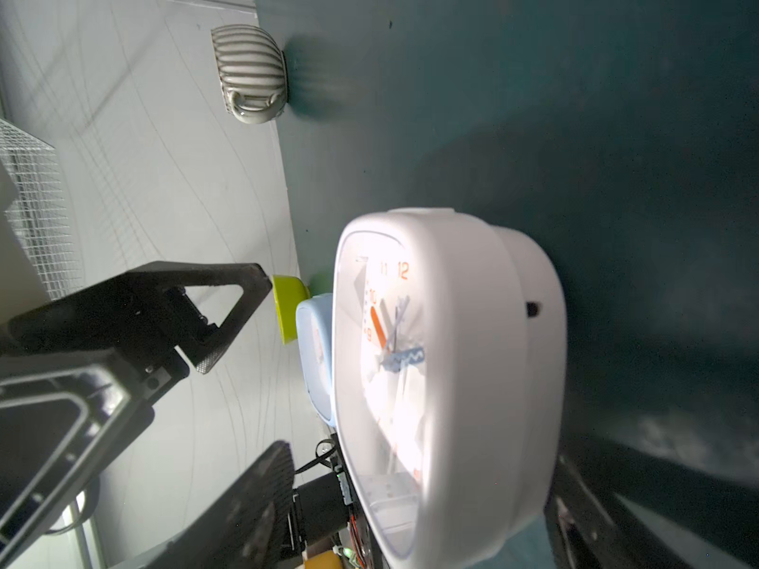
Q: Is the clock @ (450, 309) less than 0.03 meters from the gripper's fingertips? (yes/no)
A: No
